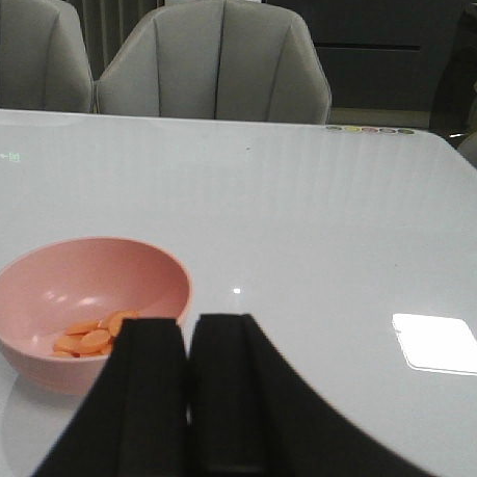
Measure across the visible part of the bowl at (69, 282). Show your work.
Real size: about 13.2 cm
Opposite edges: (5, 358), (158, 248)
Size in pixels = sqrt((158 - 5)^2 + (358 - 248)^2) = 188 px
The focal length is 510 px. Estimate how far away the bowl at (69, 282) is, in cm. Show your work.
Depth = focal length * real size / size in pixels = 510 * 13.2 / 188 = 35.8 cm
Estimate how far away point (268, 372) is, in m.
0.09
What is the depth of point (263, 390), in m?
0.08
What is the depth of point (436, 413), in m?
0.32
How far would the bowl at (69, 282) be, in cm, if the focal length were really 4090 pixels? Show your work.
Depth = focal length * real size / size in pixels = 4090 * 13.2 / 188 = 287.2 cm
